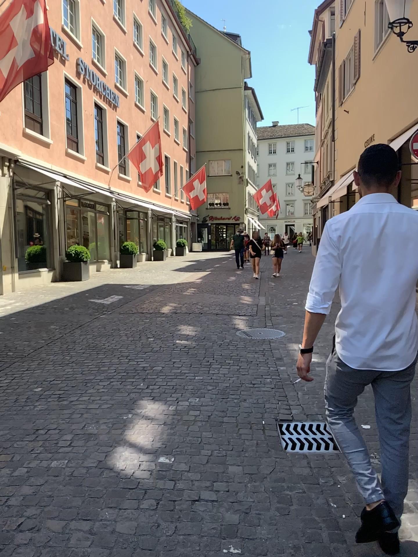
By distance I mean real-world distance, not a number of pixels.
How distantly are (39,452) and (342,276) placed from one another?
225 centimetres

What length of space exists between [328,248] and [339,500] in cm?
140

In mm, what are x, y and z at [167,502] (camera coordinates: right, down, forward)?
(-217, 1162, 2395)

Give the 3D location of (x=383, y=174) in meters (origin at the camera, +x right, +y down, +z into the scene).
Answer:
(0.72, -0.43, 1.93)

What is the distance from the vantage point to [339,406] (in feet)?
6.80

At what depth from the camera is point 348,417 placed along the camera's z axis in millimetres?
2078

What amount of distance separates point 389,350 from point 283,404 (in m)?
2.12

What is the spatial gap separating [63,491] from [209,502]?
0.79 metres

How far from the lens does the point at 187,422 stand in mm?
3459

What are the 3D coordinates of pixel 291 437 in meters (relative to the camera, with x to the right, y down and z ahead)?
(0.57, 1.12, 3.24)

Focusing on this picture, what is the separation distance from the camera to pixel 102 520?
7.36ft

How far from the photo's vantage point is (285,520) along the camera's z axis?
2.27 metres

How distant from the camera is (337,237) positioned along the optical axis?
1.89 meters

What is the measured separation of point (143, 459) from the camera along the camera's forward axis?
2.87 metres

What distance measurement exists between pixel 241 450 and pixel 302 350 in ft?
4.03

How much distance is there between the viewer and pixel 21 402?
3.93 metres

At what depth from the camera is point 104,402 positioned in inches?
152
